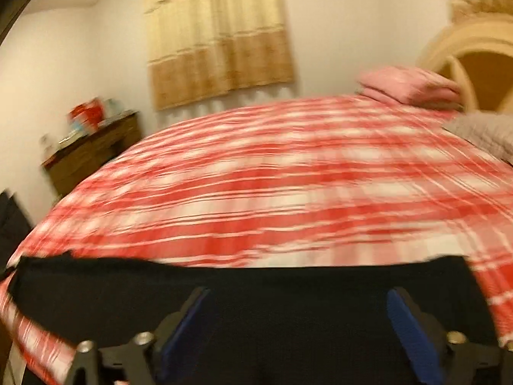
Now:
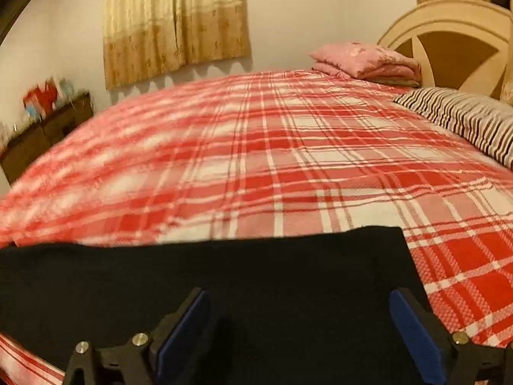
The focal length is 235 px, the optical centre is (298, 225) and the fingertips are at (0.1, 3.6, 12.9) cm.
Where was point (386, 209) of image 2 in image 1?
[449, 239]
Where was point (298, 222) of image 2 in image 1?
[379, 252]
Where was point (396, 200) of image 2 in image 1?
[457, 231]
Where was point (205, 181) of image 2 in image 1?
[285, 210]
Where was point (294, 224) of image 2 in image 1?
[376, 254]
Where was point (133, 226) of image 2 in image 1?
[220, 250]
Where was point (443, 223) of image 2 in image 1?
[495, 250]
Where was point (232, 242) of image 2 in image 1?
[321, 269]
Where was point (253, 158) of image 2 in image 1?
[326, 190]
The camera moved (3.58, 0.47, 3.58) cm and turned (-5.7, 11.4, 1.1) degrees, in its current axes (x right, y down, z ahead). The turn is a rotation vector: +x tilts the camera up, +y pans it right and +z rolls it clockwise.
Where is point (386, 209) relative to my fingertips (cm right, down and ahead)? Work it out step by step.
Match in image 1: (449, 239)
Lens distortion: too large to triangulate
Depth by eye ≈ 20.0 cm
Right of the camera ≈ 8.0 cm
Down from the camera ≈ -1.4 cm
Offset = (right, down, depth) − fingertips = (8.0, -1.4, 20.0) − (0.1, 3.6, 12.9) = (7.9, -5.0, 7.1) cm
Between the fingers? no
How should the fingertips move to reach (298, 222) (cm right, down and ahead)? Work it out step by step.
Match in image 1: (379, 252)
Lens distortion: too large to triangulate
Depth by eye ≈ 19.5 cm
Right of the camera = (x − centre x) × depth ÷ focal length = (298 − 298) × 19.5 ÷ 235 = 0.0 cm
Down from the camera = (y − centre y) × depth ÷ focal length = (222 − 225) × 19.5 ÷ 235 = -0.2 cm
Offset = (right, down, depth) − fingertips = (0.0, -0.2, 19.5) − (0.1, 3.6, 12.9) = (-0.1, -3.8, 6.6) cm
Between the fingers? no
